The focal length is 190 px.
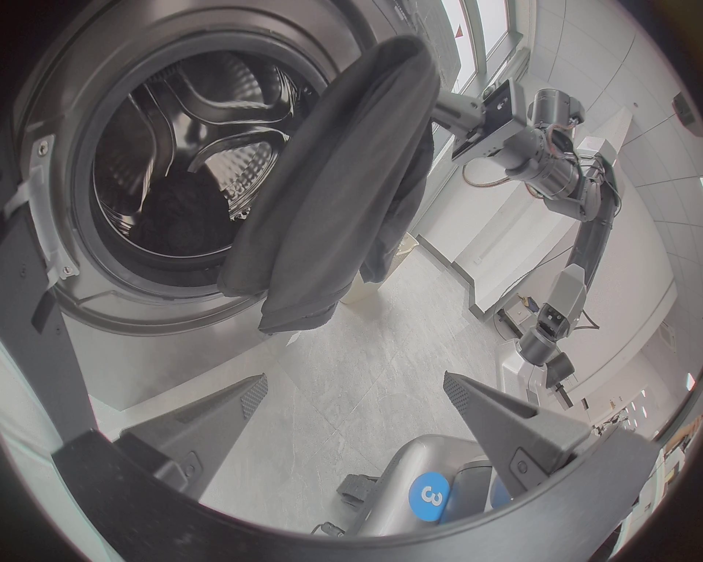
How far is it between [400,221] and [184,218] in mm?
339

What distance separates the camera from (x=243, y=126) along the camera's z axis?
12.39 inches

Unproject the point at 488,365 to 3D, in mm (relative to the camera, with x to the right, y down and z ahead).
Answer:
(1007, 626, 1136)

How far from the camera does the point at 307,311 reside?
19.0 centimetres

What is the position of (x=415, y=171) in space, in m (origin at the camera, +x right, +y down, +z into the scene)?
(0.054, -0.091, 0.141)

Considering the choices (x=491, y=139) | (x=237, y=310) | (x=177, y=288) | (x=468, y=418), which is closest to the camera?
(x=468, y=418)

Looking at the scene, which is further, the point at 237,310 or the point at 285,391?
the point at 285,391

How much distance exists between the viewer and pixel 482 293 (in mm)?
1671

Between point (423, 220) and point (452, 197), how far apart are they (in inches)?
17.82

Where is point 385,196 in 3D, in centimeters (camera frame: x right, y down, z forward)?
(2.5, -6.3, 13.4)

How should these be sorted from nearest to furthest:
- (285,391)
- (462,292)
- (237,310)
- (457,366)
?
1. (237,310)
2. (285,391)
3. (457,366)
4. (462,292)

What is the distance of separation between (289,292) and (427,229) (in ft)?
7.790

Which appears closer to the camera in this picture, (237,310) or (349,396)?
(237,310)

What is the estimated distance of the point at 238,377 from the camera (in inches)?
16.62

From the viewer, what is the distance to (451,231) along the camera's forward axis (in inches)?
82.58

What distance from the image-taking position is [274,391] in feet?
1.482

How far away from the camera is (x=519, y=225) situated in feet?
5.749

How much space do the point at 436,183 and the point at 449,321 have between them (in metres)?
1.411

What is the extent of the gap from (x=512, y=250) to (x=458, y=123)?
2292mm

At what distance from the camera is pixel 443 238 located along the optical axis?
218.5 centimetres

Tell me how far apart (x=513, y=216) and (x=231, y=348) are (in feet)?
9.271

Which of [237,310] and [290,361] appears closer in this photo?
[237,310]

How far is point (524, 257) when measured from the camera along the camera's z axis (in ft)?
4.280
